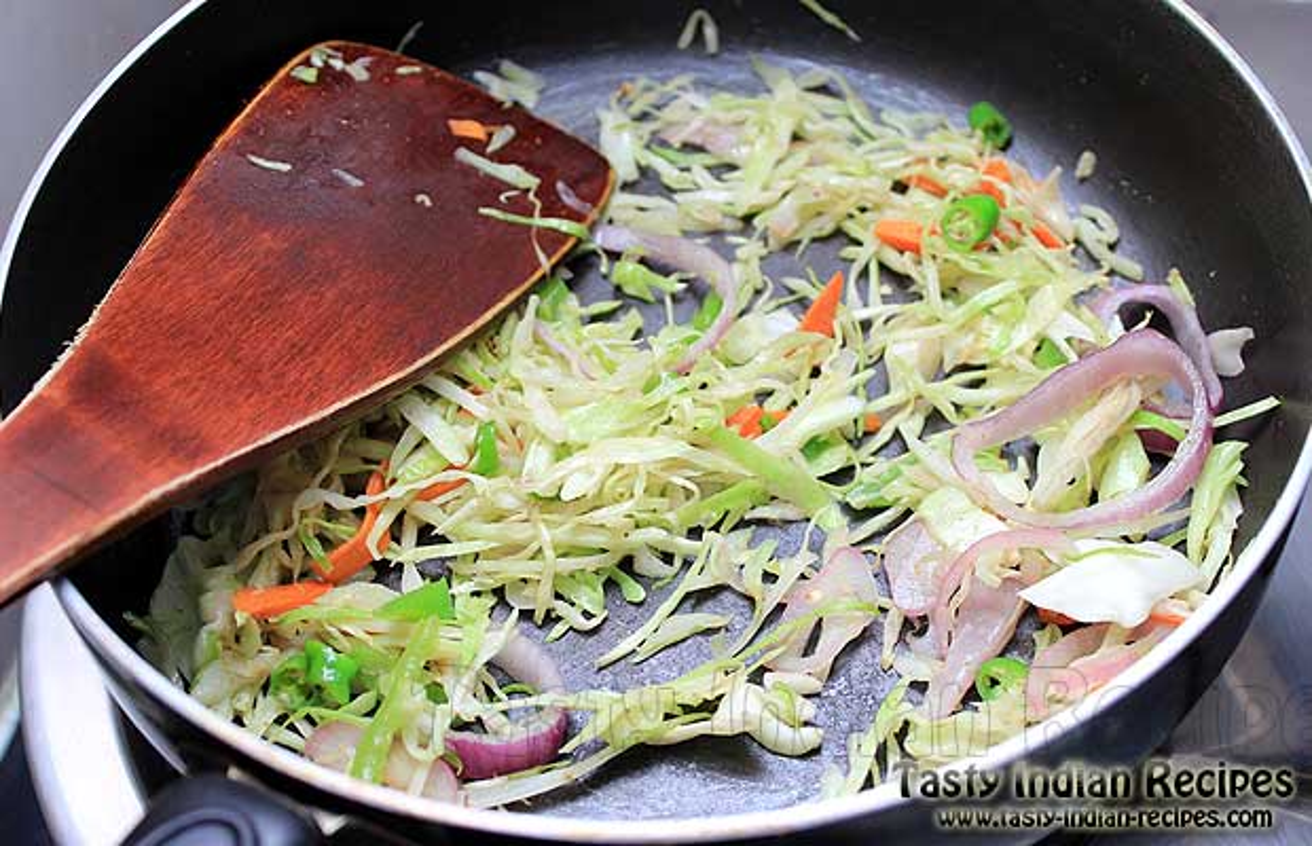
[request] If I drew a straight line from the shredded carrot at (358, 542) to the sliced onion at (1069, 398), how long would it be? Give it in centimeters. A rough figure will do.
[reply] 13 cm
